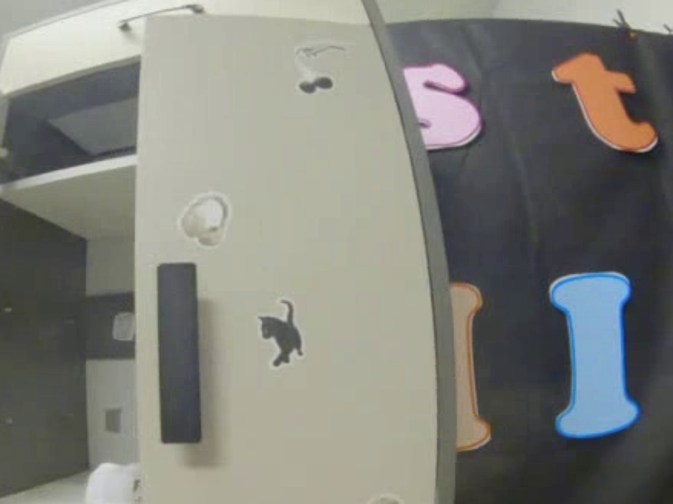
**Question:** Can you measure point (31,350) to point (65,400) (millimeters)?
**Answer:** Around 124 mm

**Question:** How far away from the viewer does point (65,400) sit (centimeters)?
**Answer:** Around 62 cm

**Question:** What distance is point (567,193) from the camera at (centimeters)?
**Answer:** Around 87 cm

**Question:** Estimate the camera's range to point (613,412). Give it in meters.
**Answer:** Around 0.76 m

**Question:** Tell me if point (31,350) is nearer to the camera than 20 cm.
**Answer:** No

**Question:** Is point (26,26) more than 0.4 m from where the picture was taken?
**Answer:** Yes

